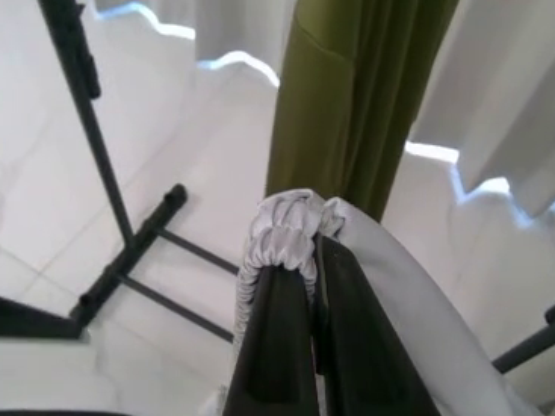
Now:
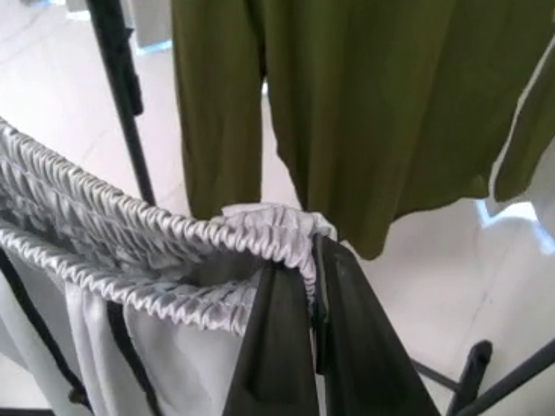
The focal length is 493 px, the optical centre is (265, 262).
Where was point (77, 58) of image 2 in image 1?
[29, 23]
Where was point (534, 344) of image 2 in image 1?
[508, 323]
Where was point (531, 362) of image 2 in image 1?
[509, 355]
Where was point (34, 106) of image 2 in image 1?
out of view
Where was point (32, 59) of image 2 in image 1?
out of view
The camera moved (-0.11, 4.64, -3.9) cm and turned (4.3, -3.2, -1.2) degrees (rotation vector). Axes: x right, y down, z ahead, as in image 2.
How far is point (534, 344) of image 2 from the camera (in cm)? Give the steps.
In image 1: (508, 323)
Lens distortion: small
Without the rotation = (508, 323) rotated by (-4.3, 3.2, 1.2) degrees = (545, 369)
Parallax in y = 369 − 344 = 25 px
Pixels from centre = 369 − 262 = 107 px
Depth = (focal length × move down − pixels from centre × move ahead) / parallax = (493 × 4.64 − 107 × (-3.9)) / 25 = (2287.52 − (-417.3)) / 25 = 2704.82 / 25 = 108.2 cm
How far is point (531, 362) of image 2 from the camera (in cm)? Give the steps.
In image 1: (509, 355)
Lens distortion: small
Without the rotation = (509, 355) rotated by (-4.3, 3.2, 1.2) degrees = (547, 403)
Parallax in y = 403 − 362 = 41 px
Pixels from centre = 403 − 262 = 141 px
Depth = (focal length × move down − pixels from centre × move ahead) / parallax = (493 × 4.64 − 141 × (-3.9)) / 41 = (2287.52 − (-549.9)) / 41 = 2837.42 / 41 = 69.2 cm
